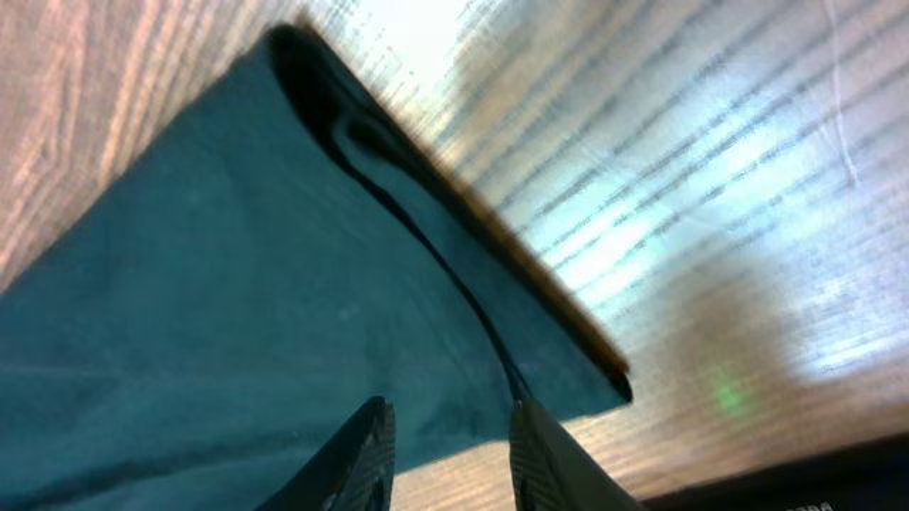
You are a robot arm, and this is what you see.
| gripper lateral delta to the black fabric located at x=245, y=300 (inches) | 3.3 to the left |
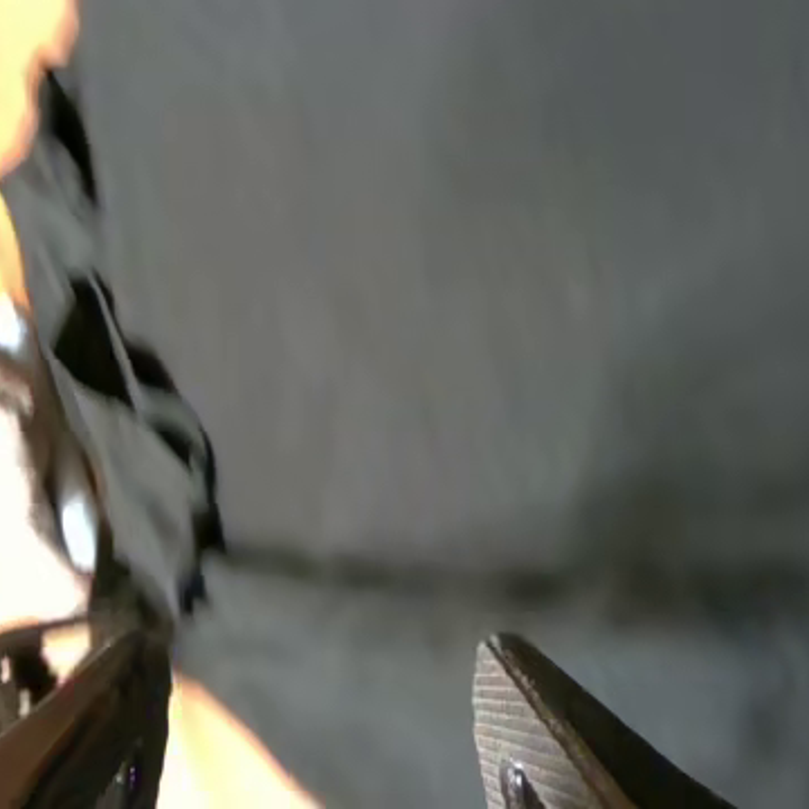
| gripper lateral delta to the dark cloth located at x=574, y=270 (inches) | 1.7 to the right |
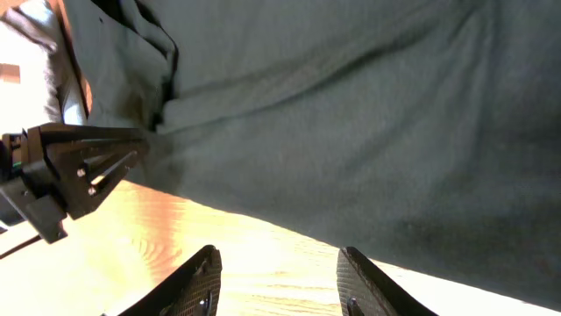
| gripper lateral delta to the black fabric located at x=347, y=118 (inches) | 1.6 to the right |
